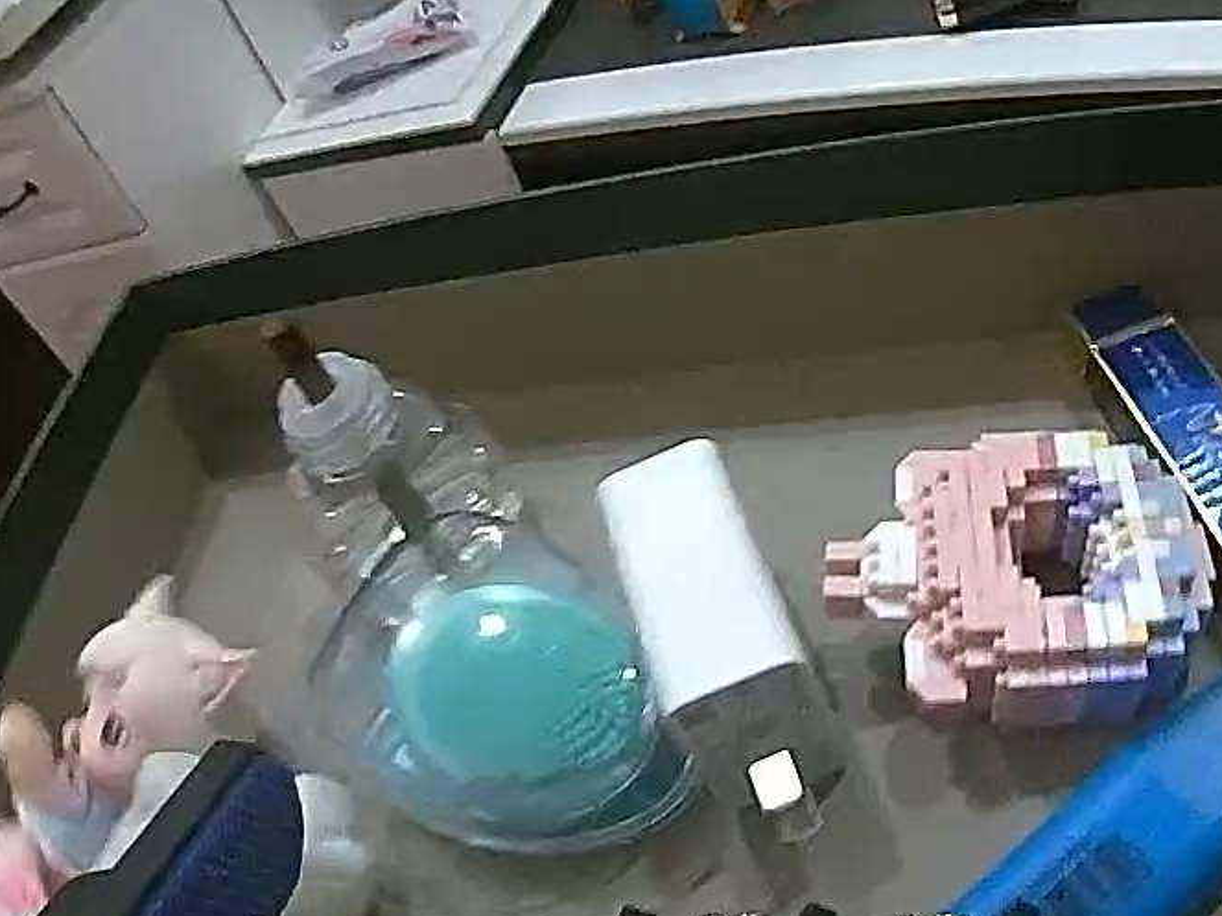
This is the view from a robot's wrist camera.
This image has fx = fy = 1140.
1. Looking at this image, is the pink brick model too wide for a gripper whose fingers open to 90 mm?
Nope.
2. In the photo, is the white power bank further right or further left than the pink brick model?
Left.
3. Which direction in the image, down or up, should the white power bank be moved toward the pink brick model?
Up.
